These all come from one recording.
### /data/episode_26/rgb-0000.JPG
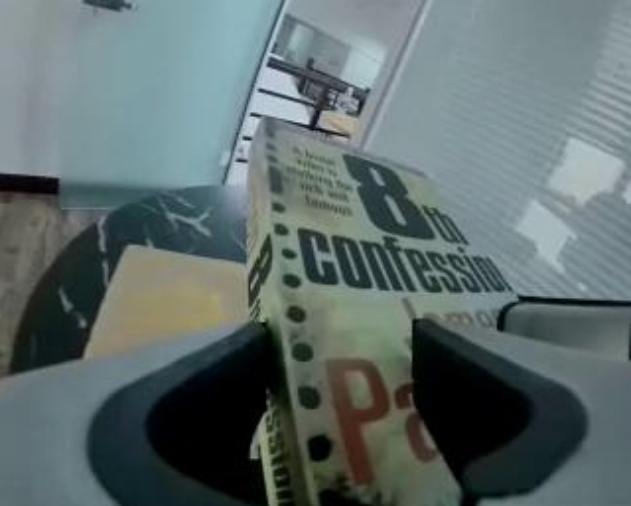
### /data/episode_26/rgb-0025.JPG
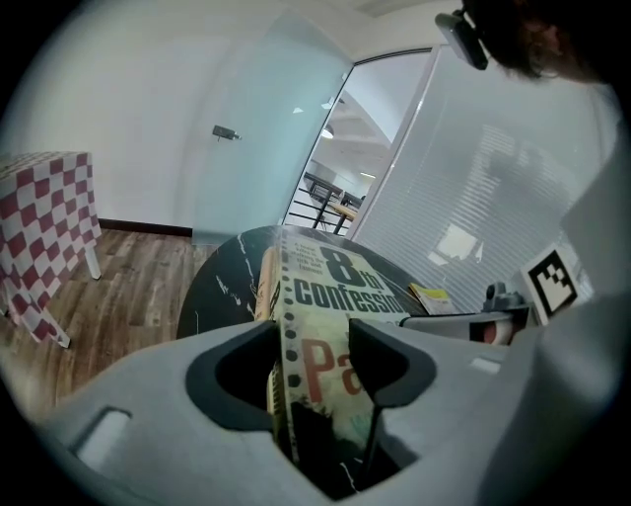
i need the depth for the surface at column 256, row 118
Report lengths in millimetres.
904 mm

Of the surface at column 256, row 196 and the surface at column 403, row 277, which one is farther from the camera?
the surface at column 256, row 196

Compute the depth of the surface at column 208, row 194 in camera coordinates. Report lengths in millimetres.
1046 mm

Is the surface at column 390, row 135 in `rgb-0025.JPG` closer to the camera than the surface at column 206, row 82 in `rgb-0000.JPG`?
no

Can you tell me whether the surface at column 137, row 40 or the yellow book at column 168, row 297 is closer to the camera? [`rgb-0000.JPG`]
the yellow book at column 168, row 297

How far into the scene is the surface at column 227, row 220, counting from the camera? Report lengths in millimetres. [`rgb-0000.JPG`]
563 mm

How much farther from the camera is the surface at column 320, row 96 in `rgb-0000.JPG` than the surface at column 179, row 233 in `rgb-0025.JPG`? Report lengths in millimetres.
879 mm

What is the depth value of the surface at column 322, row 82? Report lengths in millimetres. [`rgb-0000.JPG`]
1862 mm

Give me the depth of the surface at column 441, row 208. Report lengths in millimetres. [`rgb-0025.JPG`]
557 mm

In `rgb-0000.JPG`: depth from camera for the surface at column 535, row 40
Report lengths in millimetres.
450 mm

